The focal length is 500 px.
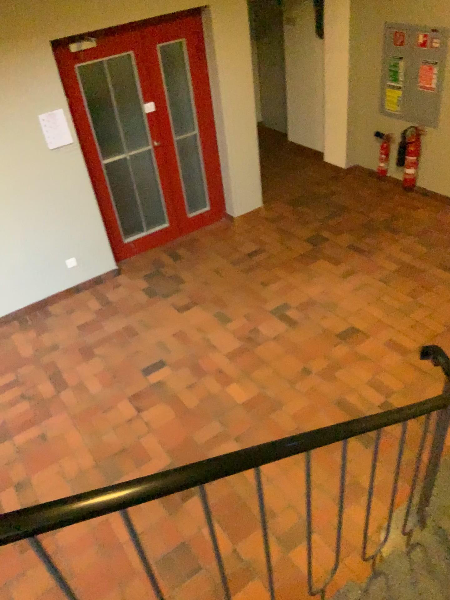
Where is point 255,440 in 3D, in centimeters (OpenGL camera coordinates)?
(21, -99, -338)

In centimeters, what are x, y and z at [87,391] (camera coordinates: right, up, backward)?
(-107, -76, -389)

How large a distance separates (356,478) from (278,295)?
196cm

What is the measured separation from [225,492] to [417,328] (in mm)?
2047

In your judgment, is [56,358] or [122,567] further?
[56,358]

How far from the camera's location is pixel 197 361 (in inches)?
159

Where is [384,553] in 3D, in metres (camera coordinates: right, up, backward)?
(0.72, -1.17, -2.26)

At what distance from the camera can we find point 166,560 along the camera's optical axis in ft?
9.05

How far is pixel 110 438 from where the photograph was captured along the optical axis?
3.50 m

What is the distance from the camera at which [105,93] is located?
4.64 meters

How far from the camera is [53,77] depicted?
4.03 m

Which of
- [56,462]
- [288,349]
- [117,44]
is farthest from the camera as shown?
[117,44]

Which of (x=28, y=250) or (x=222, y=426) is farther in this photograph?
(x=28, y=250)

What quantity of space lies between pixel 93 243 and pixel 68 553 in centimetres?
290

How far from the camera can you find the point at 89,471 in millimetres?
3295

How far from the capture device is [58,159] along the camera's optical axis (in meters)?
4.34

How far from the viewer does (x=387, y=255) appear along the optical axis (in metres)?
4.98

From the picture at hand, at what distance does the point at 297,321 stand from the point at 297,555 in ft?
6.55

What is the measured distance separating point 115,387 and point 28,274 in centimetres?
153

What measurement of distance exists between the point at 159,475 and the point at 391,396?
2766 millimetres

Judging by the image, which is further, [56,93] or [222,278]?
[222,278]

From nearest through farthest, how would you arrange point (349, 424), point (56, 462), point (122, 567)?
point (349, 424)
point (122, 567)
point (56, 462)

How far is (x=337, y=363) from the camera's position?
12.5 ft
